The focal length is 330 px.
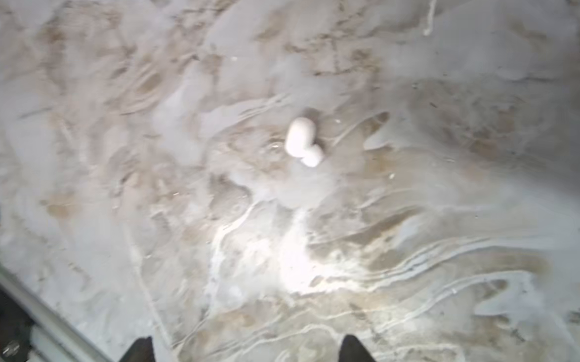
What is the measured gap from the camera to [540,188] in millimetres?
168

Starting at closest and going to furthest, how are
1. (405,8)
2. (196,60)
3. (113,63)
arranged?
(405,8)
(196,60)
(113,63)

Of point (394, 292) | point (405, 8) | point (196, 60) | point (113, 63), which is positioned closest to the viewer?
point (405, 8)

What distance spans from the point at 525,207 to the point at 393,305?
0.079 m

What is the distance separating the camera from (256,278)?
22.4cm

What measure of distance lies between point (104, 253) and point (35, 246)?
0.102 metres

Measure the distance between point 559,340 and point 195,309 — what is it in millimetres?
209

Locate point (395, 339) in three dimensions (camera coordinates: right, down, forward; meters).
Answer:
(0.057, 0.082, 0.199)

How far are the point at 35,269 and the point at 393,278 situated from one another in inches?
13.36

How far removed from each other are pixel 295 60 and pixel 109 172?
176 millimetres

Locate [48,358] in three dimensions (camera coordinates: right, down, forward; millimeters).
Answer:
(-251, 173, 321)

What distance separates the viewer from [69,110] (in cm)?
26.6

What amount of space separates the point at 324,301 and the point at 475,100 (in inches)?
5.18

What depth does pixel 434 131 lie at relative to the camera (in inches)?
7.01

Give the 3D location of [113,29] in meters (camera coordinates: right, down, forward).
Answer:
(-0.138, -0.111, 0.238)

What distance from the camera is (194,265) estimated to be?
0.790 ft

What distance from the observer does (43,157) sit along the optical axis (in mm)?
285

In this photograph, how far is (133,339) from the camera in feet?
0.899

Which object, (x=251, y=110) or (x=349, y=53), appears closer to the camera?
(x=349, y=53)

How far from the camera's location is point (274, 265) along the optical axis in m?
0.218

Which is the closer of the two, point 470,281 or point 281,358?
point 470,281

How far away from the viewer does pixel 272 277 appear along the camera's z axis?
220mm
